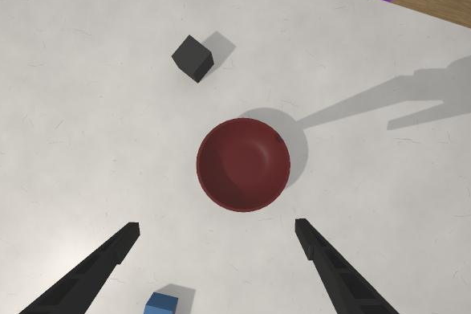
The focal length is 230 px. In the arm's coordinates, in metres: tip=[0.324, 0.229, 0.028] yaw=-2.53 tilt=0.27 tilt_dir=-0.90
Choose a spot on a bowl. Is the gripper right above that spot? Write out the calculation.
Bowl: pixel (243, 165)
Going straight down, the gripper lands at: (226, 196)
Offset right in the picture ≈ 0.018 m
Offset up in the picture ≈ 0.031 m
Picture right, in the arm's axes = (cos(yaw), sin(yaw)) = (cos(-2.53), sin(-2.53)) = (-0.819, -0.574)
Picture up, in the arm's axes = (-sin(yaw), cos(yaw)) = (0.574, -0.819)
Move = offset right × picture right + offset up × picture up = 0.018 × (-0.819, -0.574) + 0.031 × (0.574, -0.819) = (0.003, -0.036) m
Goal = tip + move = (0.324, 0.229) + (0.003, -0.036) = (0.327, 0.193) m
Distance to move = √(0.003² + (-0.036)²) = 0.036 m
Lined up (within 0.02 m)? 0.036 ≥ 0.02, so no
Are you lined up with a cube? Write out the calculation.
Cube: pixel (193, 59)
Going straight down, the gripper lands at: (226, 196)
Offset right in the picture ≈ -0.030 m
Offset up in the picture ≈ 0.138 m
Picture right, in the arm's axes = (cos(yaw), sin(yaw)) = (cos(-2.53), sin(-2.53)) = (-0.819, -0.574)
Picture up, in the arm's axes = (-sin(yaw), cos(yaw)) = (0.574, -0.819)
Move = offset right × picture right + offset up × picture up = -0.030 × (-0.819, -0.574) + 0.138 × (0.574, -0.819) = (0.104, -0.096) m
Goal = tip + move = (0.324, 0.229) + (0.104, -0.096) = (0.428, 0.133) m
Distance to move = √(0.104² + (-0.096)²) = 0.142 m
Lined up (within 0.02 m)? 0.142 ≥ 0.02, so no
